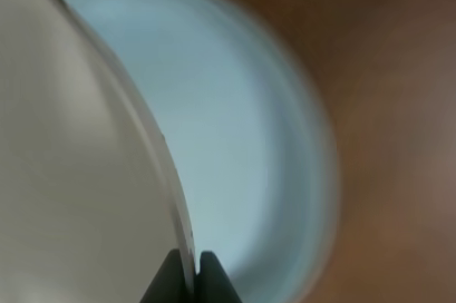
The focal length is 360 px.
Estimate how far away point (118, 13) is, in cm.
19.9
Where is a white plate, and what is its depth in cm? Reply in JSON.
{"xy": [236, 109], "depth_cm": 19.6}
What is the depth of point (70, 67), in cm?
11.4
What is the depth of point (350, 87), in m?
0.18
